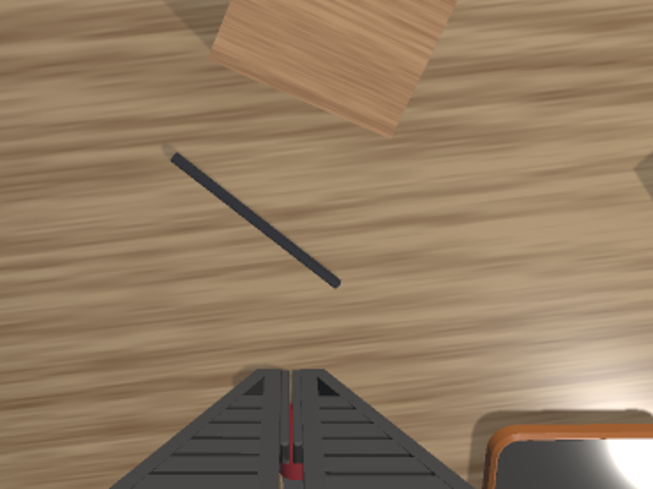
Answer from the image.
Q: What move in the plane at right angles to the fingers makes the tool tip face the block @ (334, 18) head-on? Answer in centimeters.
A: 1.2 centimetres right, 6.8 centimetres up
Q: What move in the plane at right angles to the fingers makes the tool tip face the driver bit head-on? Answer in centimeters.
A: 1.2 centimetres left, 0.1 centimetres up
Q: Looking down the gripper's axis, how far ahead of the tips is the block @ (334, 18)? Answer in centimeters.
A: approx. 6.6 centimetres
